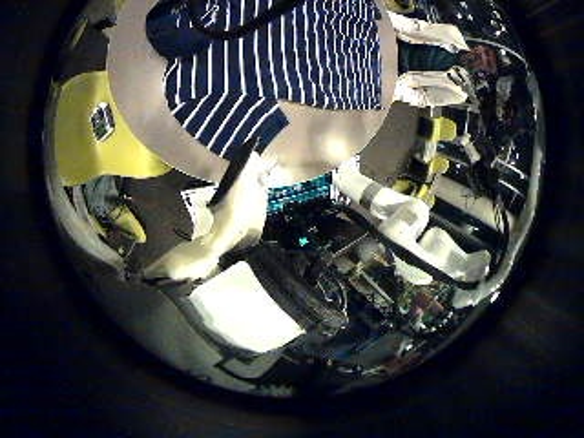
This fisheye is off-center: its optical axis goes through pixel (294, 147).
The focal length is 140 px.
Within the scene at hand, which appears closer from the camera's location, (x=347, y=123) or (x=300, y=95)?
(x=300, y=95)

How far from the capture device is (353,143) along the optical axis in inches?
15.54

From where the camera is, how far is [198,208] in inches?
11.63

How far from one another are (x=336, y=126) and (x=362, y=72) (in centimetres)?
18.2

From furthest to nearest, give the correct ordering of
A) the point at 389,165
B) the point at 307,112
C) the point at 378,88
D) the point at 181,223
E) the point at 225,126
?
the point at 389,165
the point at 181,223
the point at 378,88
the point at 307,112
the point at 225,126

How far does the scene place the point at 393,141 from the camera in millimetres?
1812

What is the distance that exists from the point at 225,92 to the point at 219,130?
0.228 feet

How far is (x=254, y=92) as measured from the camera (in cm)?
23.9

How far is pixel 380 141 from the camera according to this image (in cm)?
166.3

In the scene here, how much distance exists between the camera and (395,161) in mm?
2008

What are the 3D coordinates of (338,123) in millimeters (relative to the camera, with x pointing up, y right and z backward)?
(65, 117, -352)

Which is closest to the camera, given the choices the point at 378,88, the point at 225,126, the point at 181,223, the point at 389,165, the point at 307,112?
the point at 225,126

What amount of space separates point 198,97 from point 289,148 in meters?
0.211

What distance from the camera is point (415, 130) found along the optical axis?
2102mm

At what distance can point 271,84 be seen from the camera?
249mm

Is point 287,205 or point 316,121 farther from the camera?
point 287,205

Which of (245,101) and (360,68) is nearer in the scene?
(245,101)

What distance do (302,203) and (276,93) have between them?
36.1cm

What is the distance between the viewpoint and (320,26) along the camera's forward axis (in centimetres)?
25.2

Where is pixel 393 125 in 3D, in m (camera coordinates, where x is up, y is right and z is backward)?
(0.329, 1.427, -1.708)

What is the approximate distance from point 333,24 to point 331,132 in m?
0.281

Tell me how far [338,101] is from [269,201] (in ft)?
1.128

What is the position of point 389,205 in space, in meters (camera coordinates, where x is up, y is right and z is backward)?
(-0.153, 0.254, -0.304)
